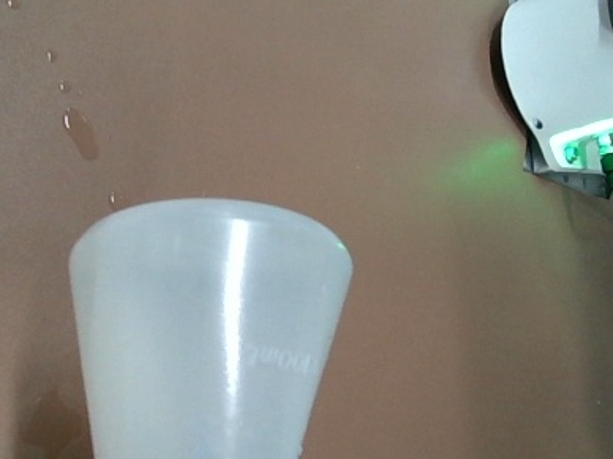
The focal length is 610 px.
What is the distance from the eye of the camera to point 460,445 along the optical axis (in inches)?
16.91

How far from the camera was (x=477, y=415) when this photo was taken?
449mm

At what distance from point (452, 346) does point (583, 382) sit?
0.639 feet

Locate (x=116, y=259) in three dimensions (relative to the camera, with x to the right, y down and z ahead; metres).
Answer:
(-0.039, 0.006, 0.123)

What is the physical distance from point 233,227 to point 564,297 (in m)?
0.51

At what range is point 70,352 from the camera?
25.9cm

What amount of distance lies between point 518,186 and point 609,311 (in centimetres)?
17.7

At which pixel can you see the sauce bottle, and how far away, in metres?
(207,393), 0.115 metres

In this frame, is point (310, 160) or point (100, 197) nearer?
point (100, 197)

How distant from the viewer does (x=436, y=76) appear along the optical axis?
1.640 ft

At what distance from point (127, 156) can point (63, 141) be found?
0.03 metres

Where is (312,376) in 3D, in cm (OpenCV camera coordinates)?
(0.1, 3.2, 13.1)

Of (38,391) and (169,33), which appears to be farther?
(169,33)

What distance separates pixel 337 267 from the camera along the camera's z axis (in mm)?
140

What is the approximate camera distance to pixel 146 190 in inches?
11.91

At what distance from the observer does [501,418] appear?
46.7 centimetres

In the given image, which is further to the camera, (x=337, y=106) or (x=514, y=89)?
(x=514, y=89)

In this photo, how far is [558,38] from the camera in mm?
529
